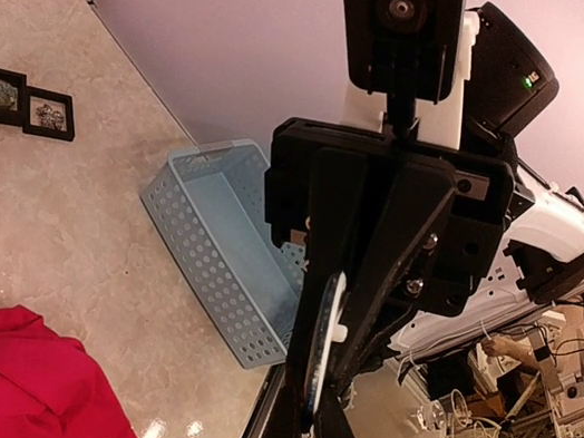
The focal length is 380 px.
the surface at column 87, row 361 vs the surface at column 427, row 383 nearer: The surface at column 87, row 361
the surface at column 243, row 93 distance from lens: 64 cm
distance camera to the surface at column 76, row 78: 48 cm
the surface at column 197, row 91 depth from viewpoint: 67 cm
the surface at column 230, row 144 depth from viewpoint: 55 cm
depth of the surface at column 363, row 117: 15 cm
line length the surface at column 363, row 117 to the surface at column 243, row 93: 53 cm
